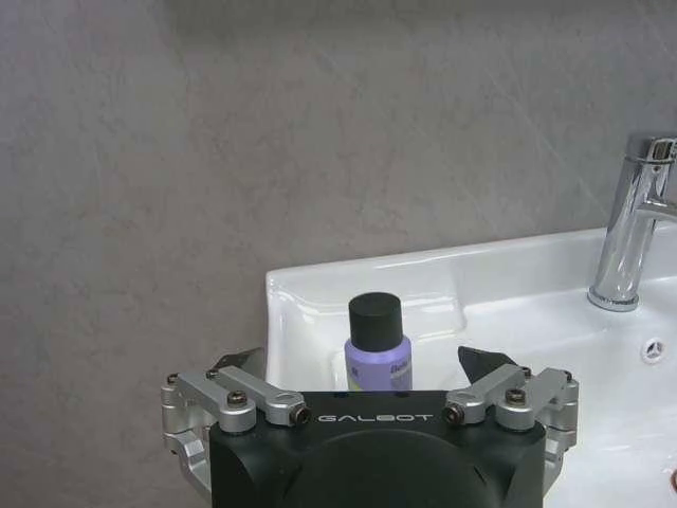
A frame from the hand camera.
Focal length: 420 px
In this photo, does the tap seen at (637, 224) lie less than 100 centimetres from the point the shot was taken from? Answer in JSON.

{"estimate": true}

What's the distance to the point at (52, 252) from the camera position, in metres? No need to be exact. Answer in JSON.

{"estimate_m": 0.44}

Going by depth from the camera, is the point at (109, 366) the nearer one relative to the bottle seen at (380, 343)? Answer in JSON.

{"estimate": false}

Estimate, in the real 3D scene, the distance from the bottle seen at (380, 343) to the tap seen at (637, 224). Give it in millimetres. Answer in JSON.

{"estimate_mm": 340}

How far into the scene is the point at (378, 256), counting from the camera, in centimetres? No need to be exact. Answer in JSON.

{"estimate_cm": 49}

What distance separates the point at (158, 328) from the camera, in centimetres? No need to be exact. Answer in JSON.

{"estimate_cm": 48}

